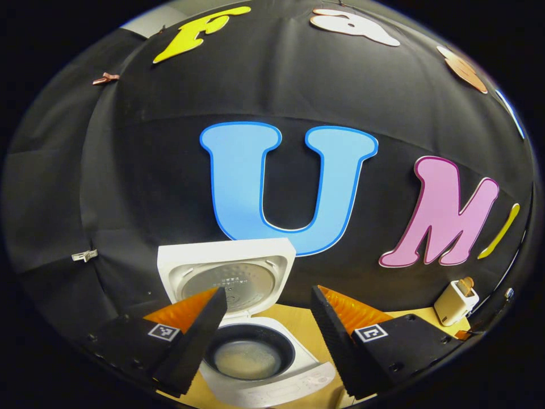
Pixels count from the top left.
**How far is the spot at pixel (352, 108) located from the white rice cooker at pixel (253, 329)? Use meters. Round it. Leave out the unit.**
0.57

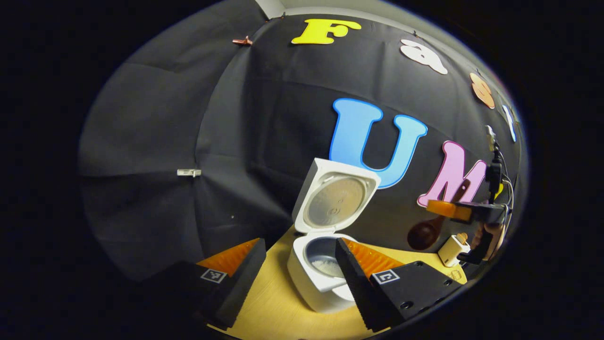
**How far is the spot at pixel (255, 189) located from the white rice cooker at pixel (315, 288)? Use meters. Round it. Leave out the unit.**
0.50

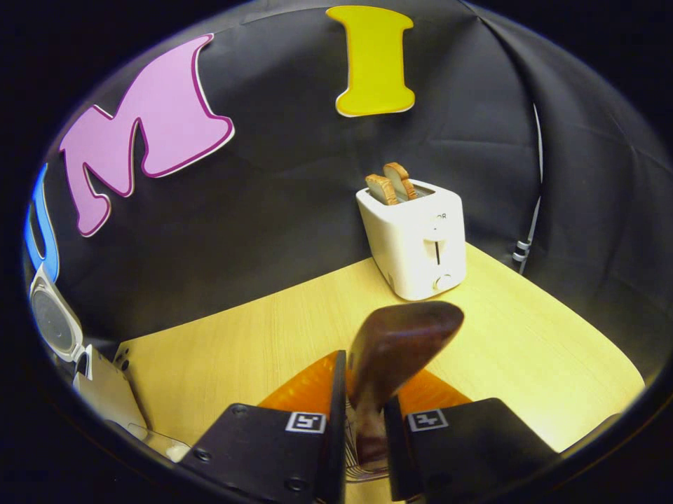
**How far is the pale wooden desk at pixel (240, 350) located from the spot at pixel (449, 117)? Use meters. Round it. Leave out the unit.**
0.63

